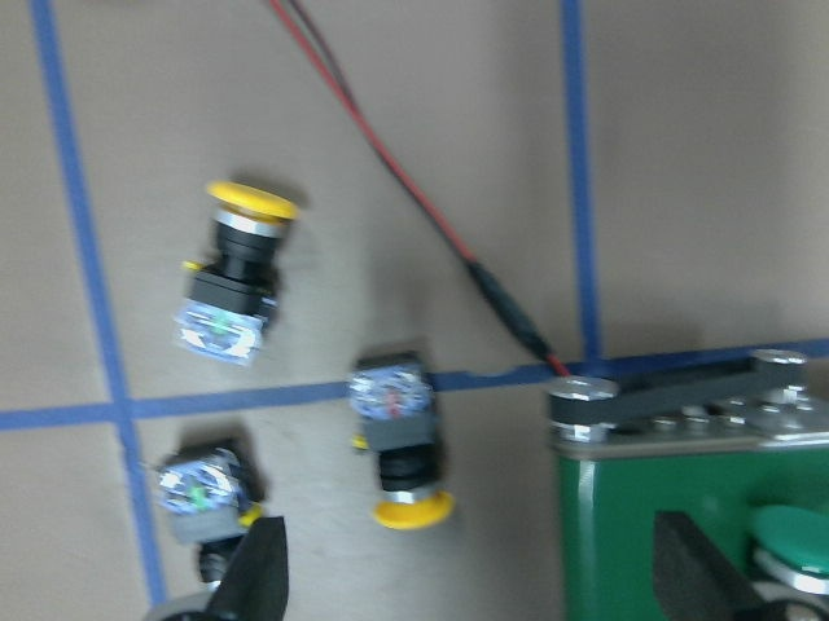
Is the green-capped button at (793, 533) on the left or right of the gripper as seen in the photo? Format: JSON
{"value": "right"}
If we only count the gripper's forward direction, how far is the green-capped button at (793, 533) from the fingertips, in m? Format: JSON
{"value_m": 0.080}
